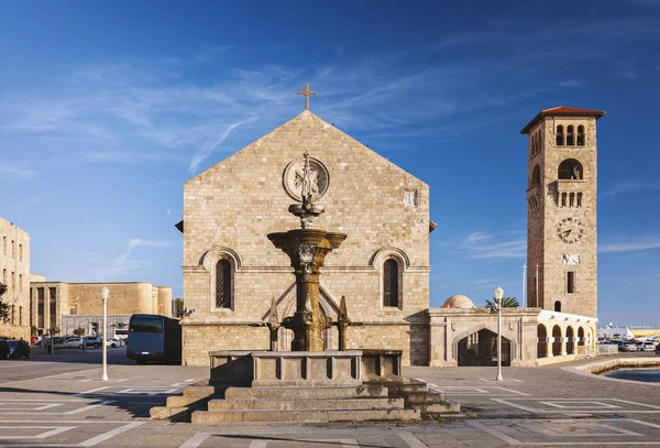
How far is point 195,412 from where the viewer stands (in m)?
16.7

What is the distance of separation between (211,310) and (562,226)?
123ft

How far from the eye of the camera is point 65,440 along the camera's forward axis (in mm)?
14281

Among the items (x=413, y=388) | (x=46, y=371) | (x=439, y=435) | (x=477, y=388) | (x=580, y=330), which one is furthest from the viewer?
(x=580, y=330)

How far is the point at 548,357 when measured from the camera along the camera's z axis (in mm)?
44938

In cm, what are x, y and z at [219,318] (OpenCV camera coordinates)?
(-599, 512, 3800)

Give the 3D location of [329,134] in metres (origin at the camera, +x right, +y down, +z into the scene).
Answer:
(-0.03, -5.00, 39.38)

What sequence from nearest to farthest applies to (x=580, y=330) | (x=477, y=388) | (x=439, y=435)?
(x=439, y=435)
(x=477, y=388)
(x=580, y=330)

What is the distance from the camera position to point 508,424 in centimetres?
1652

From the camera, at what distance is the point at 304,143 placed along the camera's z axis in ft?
129

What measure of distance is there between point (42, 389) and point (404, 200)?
21.2 metres

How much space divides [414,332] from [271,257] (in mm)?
8887

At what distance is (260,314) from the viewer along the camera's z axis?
38.2 m

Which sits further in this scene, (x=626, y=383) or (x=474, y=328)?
(x=474, y=328)

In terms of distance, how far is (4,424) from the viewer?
1656 centimetres

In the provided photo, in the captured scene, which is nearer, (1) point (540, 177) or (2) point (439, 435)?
(2) point (439, 435)

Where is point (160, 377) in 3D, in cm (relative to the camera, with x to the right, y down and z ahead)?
(-761, 685, 3142)

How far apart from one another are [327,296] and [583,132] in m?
37.2

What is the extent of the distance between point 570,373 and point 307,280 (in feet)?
66.5

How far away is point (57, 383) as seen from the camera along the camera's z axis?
27859 millimetres

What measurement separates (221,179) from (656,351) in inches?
2049

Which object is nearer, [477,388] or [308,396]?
[308,396]

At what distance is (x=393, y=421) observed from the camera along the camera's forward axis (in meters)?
16.5
